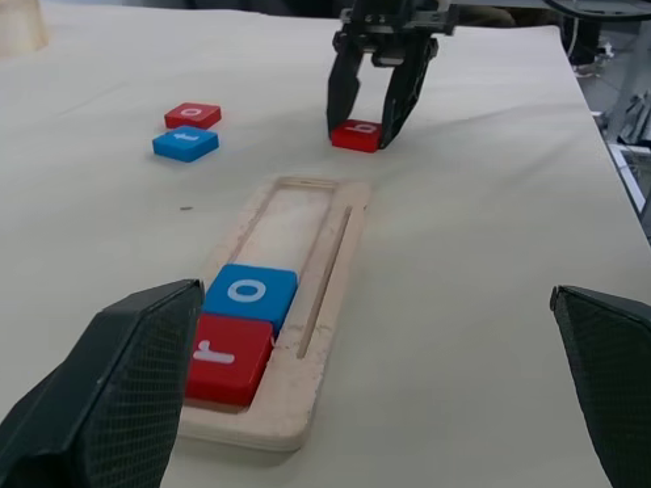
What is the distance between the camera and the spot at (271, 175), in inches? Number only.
13.0
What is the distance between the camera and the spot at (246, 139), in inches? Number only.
15.0
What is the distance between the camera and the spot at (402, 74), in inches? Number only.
13.4
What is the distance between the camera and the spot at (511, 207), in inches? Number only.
11.7
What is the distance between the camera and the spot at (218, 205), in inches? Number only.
11.8
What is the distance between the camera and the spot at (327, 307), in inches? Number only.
7.9
